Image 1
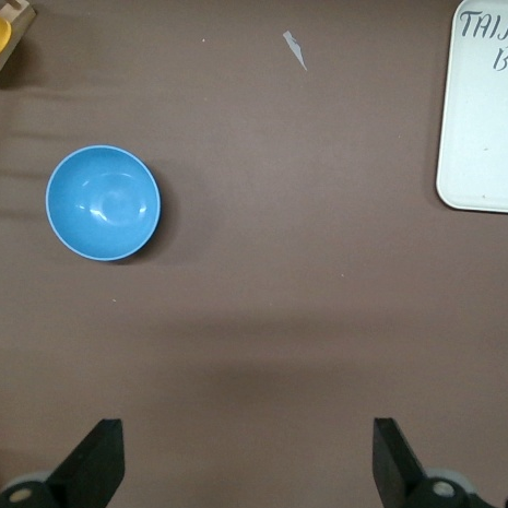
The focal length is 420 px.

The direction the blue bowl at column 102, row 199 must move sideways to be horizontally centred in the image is right.
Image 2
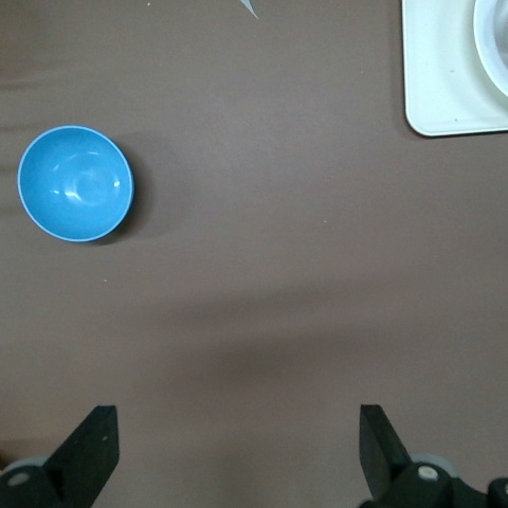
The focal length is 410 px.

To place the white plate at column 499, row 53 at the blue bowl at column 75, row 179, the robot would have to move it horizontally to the left in the image.
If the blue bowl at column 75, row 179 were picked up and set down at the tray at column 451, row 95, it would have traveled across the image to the right.
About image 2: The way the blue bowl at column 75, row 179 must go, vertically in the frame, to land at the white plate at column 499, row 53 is up.
